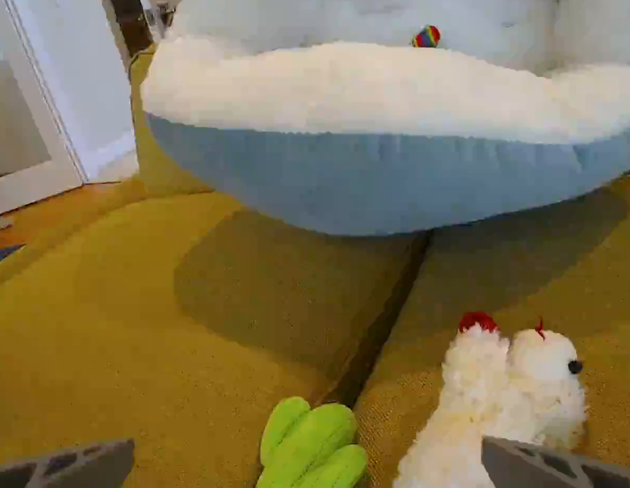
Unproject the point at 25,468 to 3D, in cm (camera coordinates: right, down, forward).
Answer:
(-5.0, 3.7, 7.9)

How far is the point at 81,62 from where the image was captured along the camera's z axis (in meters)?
3.457

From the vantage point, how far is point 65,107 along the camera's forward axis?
3.319 m

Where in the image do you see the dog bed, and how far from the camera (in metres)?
(378, 178), 0.372 metres

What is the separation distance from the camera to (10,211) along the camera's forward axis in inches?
134.47

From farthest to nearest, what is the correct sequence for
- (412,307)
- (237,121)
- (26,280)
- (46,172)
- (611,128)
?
(46,172), (26,280), (412,307), (237,121), (611,128)

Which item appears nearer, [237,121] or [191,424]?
[191,424]

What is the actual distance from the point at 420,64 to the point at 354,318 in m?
0.222

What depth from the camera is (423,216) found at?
0.410 metres

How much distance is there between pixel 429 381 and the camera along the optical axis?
35.1 cm

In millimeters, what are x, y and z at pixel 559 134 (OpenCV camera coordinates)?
(167, -77, 347)

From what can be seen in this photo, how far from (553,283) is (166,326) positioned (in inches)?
13.44

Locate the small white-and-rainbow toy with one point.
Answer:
(425, 37)

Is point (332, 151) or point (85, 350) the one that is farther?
point (85, 350)

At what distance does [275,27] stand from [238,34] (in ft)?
0.160

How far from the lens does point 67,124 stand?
10.960ft

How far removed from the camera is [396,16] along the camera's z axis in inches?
23.73

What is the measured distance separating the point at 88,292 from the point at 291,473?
1.207 ft

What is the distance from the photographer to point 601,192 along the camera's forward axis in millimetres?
511
